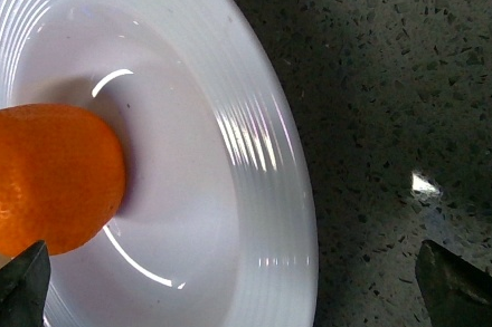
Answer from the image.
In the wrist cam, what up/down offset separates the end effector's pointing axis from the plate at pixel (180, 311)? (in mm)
85 millimeters down

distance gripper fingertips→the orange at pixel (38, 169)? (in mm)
Approximately 98 millimeters

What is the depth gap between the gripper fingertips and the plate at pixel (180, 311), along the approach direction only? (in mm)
Approximately 55 millimeters

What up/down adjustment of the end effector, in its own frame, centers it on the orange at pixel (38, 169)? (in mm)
22 millimeters down

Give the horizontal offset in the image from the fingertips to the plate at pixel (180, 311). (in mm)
11 millimeters to the left

